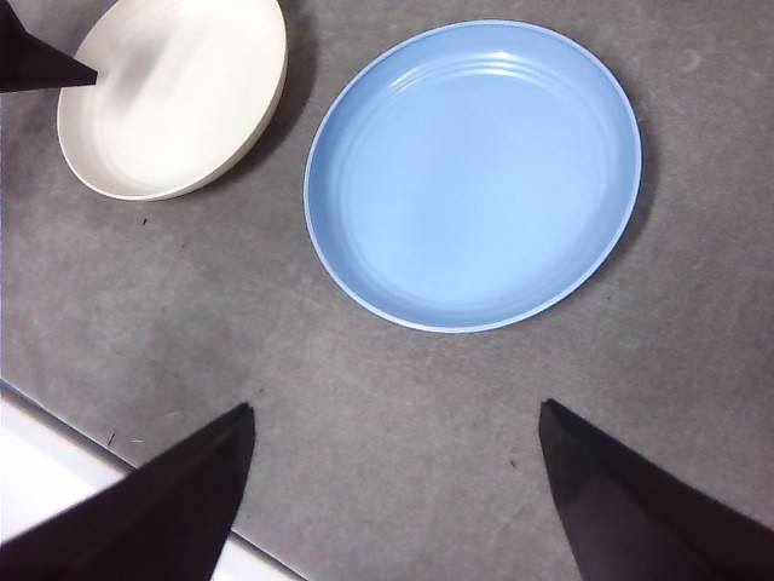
**Determine whether the blue plate at column 473, row 176 is positioned to the right of the gripper in the frame.
A. No
B. Yes**
B.

**Determine whether the white plate at column 175, row 97 is positioned to the right of the gripper in the frame.
A. No
B. Yes**
A.

**How far must I push the gripper forward so the fingertips line up with the blue plate at column 473, row 176?
A. 0.169 m
B. 0.243 m**
B.

